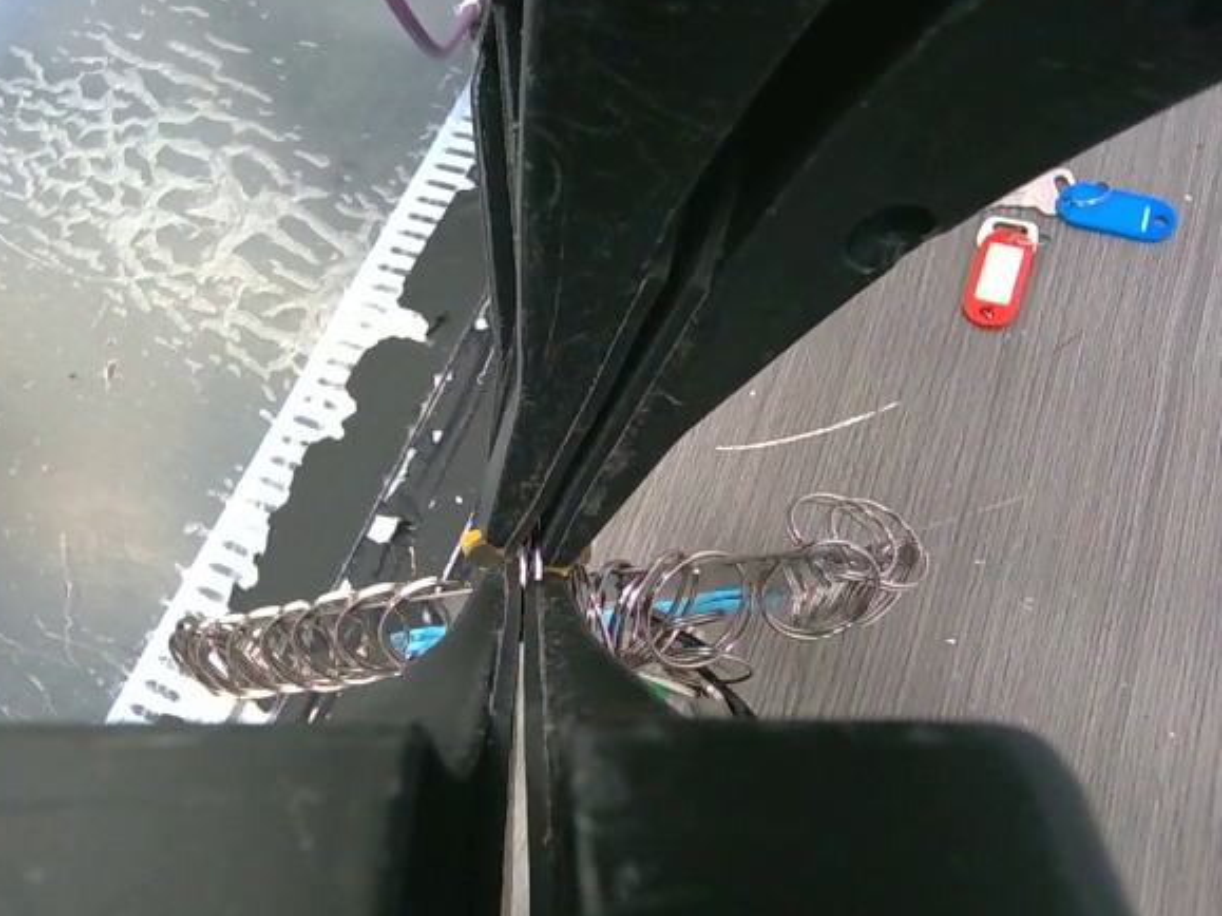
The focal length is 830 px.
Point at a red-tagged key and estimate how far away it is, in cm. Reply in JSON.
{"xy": [1007, 241], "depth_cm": 36.6}
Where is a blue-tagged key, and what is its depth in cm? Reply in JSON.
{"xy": [1092, 205], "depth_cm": 37.0}
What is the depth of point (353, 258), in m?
0.413
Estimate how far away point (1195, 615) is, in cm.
30.8
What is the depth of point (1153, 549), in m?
0.318
